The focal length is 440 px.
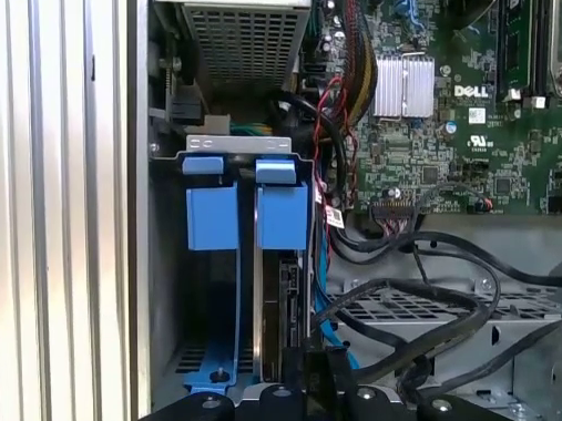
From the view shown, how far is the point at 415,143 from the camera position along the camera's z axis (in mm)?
329

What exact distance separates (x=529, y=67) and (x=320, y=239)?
19.9cm

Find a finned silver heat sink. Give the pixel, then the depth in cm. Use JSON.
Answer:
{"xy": [405, 86], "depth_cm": 32.2}

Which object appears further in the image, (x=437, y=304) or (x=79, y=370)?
(x=79, y=370)

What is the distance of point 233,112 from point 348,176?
96 millimetres

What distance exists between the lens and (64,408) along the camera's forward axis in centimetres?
32.6

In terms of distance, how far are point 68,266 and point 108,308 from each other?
1.72 inches

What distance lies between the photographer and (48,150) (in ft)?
1.077

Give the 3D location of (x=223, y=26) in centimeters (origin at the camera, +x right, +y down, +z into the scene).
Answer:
(-2.5, -8.1, 19.6)

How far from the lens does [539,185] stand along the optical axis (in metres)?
0.340

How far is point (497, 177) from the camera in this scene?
33.6cm

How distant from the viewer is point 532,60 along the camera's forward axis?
1.061ft

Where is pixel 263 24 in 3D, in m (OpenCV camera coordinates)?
(-0.008, -0.080, 0.194)

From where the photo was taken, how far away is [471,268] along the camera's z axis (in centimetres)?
34.6

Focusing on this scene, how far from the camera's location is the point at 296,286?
18.9cm

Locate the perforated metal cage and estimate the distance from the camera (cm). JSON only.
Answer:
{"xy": [412, 314], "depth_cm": 26.2}

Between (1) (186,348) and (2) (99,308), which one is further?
(2) (99,308)

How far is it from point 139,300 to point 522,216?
1.012ft

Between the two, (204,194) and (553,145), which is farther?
(553,145)

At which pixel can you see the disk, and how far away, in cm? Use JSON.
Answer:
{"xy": [282, 215], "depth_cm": 18.3}
